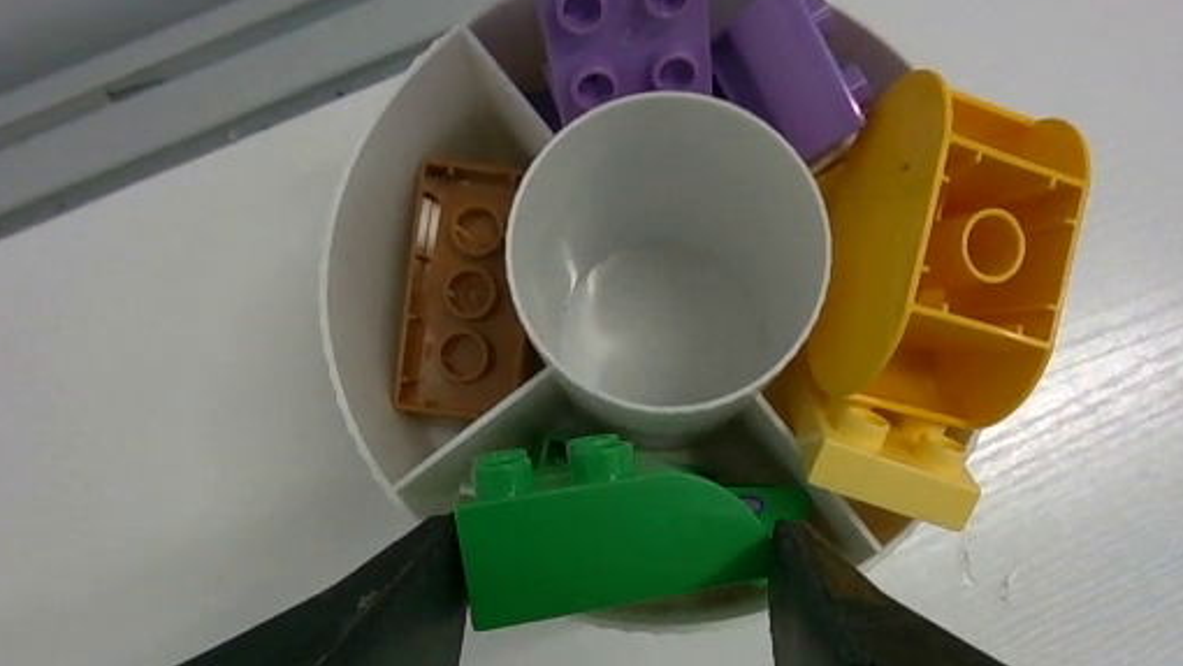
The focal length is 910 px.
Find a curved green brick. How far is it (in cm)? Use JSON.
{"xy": [601, 532], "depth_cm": 13.6}
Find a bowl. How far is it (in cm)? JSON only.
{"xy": [369, 219], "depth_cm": 20.4}
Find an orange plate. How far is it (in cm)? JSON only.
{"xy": [455, 288], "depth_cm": 22.0}
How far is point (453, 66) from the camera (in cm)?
20.3
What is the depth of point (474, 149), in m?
0.218
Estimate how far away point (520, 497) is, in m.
0.133
